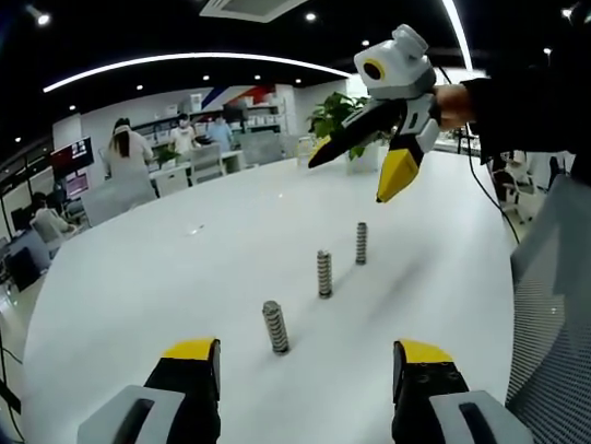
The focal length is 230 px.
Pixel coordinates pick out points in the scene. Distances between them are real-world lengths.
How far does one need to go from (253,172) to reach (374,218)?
0.826 meters

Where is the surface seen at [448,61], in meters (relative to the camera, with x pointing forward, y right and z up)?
(3.249, 3.172, 3.551)

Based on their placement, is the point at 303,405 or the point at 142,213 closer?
the point at 303,405

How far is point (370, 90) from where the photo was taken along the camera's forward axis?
23.5 cm

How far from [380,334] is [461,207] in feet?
1.429

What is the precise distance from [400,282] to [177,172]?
2.921 meters

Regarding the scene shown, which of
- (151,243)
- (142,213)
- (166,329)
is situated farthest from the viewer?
(142,213)

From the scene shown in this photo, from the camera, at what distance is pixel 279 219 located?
49.7 centimetres

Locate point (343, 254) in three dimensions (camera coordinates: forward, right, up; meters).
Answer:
(0.334, 0.071, -0.047)

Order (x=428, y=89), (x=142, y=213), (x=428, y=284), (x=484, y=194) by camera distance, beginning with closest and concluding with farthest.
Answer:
(x=428, y=89), (x=428, y=284), (x=484, y=194), (x=142, y=213)

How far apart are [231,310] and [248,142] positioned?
9.050 feet

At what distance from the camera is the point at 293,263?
329 mm

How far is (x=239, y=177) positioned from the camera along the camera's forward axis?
3.478 ft

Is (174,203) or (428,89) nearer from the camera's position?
(428,89)

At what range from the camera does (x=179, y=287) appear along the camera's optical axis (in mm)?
298

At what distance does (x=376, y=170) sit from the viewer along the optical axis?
2.819 feet

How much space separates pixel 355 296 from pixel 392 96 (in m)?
0.233

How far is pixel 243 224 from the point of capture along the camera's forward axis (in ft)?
1.607

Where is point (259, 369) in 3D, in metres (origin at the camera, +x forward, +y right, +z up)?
(0.171, -0.034, -0.127)

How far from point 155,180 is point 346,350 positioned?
2.930m

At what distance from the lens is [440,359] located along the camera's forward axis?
0.233 ft

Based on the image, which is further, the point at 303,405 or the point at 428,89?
the point at 428,89

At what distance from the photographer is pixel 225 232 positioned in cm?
46.3
